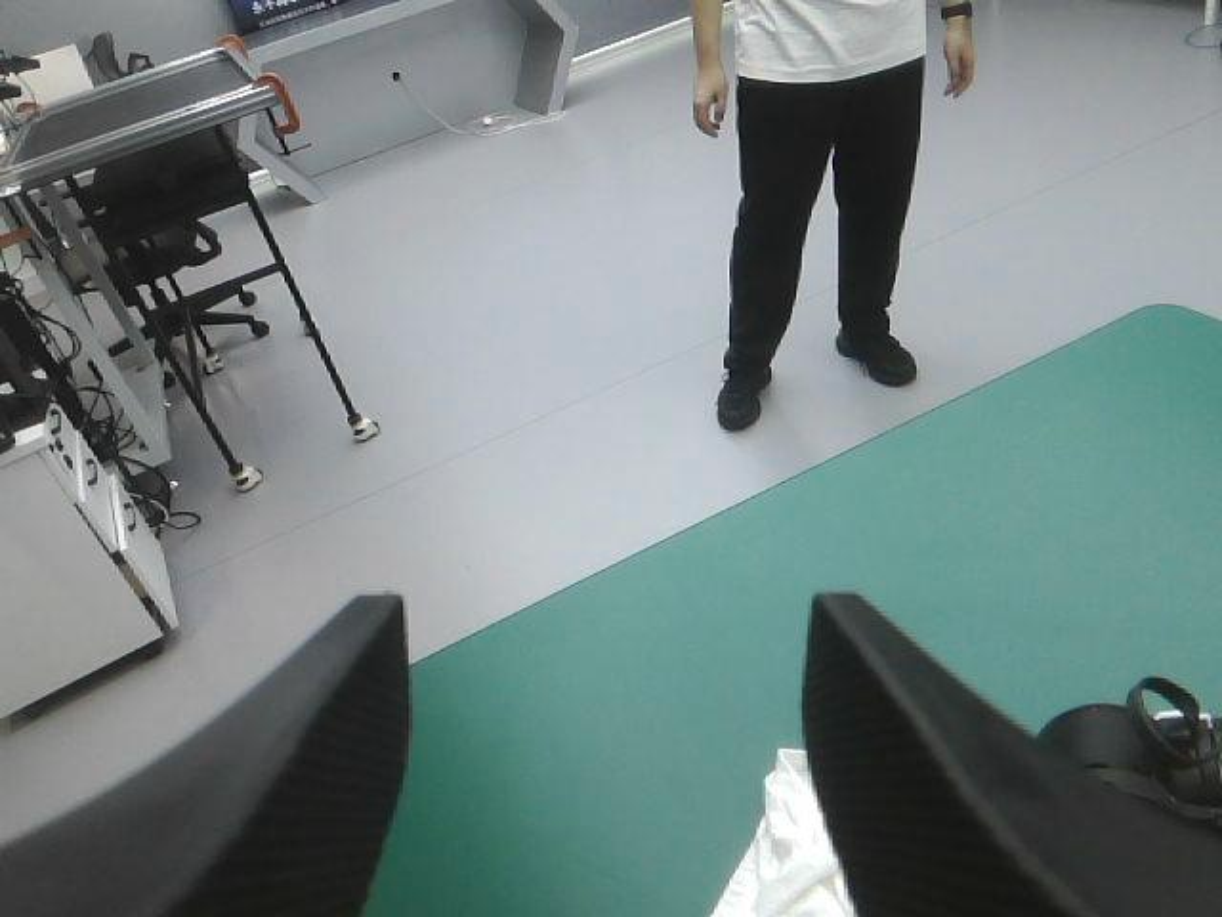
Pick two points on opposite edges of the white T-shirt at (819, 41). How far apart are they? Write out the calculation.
True size ≈ 33.9 cm
Edge pixels: (737, 41), (925, 41)
Size in the image = 925 − 737 = 188 px
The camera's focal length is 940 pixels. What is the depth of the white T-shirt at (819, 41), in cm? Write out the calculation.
Depth = focal length × true size / size in the image = 940 × 33.9 / 188 = 169.5 cm
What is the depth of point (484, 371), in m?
2.86
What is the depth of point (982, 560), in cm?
76.3
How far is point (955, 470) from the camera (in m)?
0.86
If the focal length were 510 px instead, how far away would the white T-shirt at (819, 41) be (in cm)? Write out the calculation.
Depth = focal length × true size / size in the image = 510 × 33.9 / 188 = 92.0 cm
